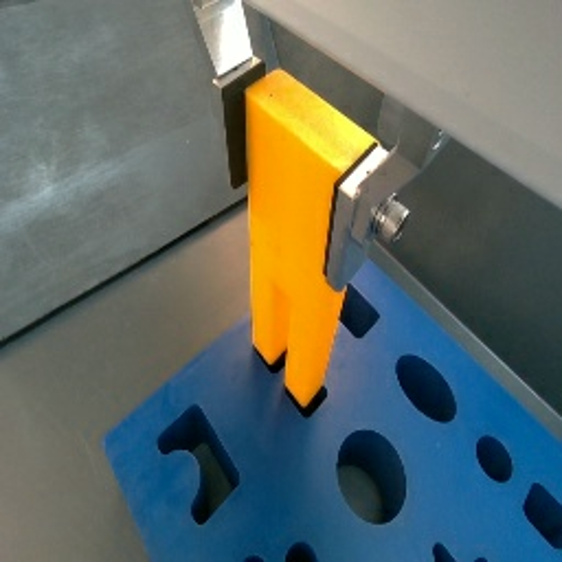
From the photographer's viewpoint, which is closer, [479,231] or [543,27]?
[543,27]

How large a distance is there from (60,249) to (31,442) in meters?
0.128

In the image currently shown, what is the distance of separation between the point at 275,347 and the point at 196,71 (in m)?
0.276

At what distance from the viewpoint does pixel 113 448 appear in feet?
0.690

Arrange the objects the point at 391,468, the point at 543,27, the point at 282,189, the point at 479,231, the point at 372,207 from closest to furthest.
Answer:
the point at 543,27 → the point at 372,207 → the point at 282,189 → the point at 391,468 → the point at 479,231

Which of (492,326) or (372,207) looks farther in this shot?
(492,326)

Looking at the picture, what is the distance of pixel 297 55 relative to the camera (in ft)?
1.356

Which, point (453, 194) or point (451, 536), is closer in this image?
point (451, 536)

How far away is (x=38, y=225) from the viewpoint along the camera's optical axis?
0.307 m

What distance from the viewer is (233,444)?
215mm

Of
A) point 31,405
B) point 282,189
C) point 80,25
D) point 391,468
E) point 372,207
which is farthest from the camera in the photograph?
point 80,25

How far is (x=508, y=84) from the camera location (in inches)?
2.39

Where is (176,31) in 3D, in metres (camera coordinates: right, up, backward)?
(-0.109, 0.207, -0.376)

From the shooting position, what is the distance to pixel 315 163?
11.9cm

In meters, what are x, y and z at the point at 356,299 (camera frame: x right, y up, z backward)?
(0.069, -0.012, -0.290)

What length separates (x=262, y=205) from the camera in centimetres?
15.6

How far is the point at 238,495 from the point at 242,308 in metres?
0.151

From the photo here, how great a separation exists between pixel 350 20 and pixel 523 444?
24.3cm

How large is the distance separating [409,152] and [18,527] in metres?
0.293

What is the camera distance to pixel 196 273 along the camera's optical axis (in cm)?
35.0

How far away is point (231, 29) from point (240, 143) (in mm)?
33

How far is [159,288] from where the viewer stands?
33.8cm

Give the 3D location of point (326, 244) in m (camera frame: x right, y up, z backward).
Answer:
(0.020, 0.011, -0.133)
